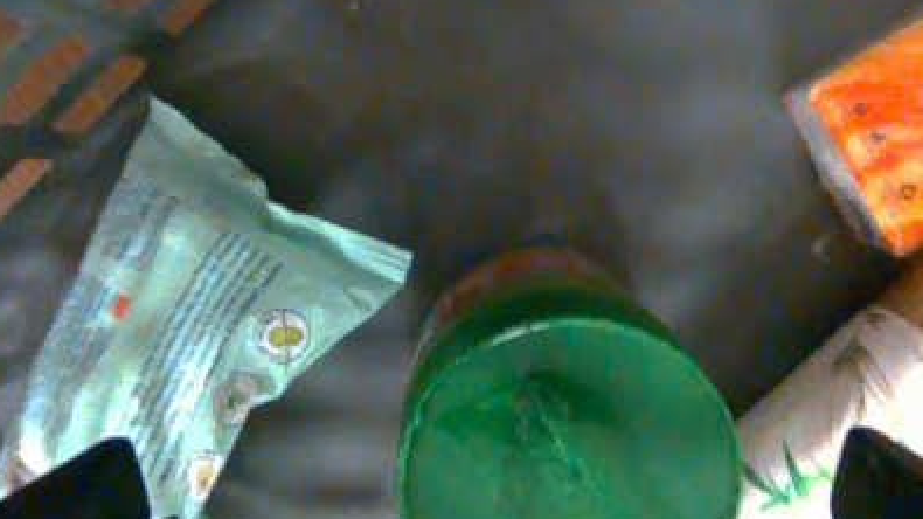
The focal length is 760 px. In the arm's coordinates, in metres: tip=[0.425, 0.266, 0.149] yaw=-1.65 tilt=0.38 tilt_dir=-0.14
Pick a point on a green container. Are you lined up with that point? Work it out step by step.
Green container: at (568, 440)
Spot straight below the gripper: (485, 369)
Error right in the image ≈ 0.016 m
Error up in the image ≈ -0.014 m
Image right, in the arm's axes = (cos(yaw), sin(yaw)) = (cos(-1.65), sin(-1.65)) = (-0.079, -0.997)
Image up, in the arm's axes = (-sin(yaw), cos(yaw)) = (0.997, -0.079)
Move = error right × image right + error up × image up = 0.016 × (-0.079, -0.997) + (-0.014) × (0.997, -0.079) = (-0.015, -0.015) m
Goal = tip + move = (0.425, 0.266) + (-0.015, -0.015) = (0.410, 0.251) m
Distance to move = √((-0.015)² + (-0.015)²) = 0.021 m
Lined up (within 0.02 m)? 0.021 ≥ 0.02, so no
